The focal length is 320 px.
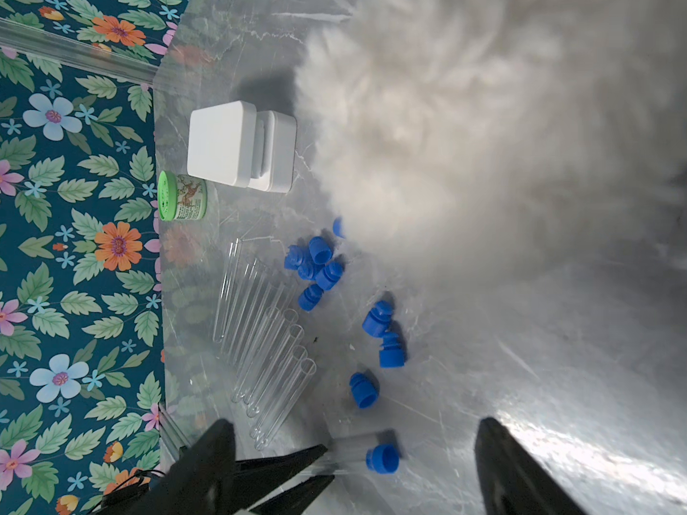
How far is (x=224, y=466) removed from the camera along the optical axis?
97mm

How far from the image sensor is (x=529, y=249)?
150 millimetres

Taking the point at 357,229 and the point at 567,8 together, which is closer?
the point at 567,8

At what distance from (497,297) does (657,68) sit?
0.332 feet

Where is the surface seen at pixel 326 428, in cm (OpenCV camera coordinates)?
(-1.4, 13.3, 27.4)

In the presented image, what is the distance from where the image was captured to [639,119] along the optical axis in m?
0.120

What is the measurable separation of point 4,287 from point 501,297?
874 mm

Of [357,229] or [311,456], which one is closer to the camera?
[357,229]

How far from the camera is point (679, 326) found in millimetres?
114

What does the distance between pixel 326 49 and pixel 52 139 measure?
723 millimetres

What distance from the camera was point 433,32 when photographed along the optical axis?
186 millimetres

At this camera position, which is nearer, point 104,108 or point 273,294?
point 273,294

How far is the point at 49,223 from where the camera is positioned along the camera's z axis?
672mm

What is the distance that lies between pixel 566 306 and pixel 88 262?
866 millimetres

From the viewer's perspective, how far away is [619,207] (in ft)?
0.411

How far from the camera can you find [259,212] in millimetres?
357

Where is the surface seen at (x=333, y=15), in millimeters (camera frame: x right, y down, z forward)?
(-8, -178, 254)

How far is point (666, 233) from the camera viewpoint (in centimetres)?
11.5

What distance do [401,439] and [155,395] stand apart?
778 mm

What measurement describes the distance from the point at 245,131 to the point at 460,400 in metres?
0.239

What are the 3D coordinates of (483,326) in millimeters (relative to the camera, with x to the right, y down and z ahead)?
(72, 33, 168)

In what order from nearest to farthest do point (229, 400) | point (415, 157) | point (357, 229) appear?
point (415, 157) → point (357, 229) → point (229, 400)

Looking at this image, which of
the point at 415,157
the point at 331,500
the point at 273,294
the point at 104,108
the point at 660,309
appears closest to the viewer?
the point at 660,309
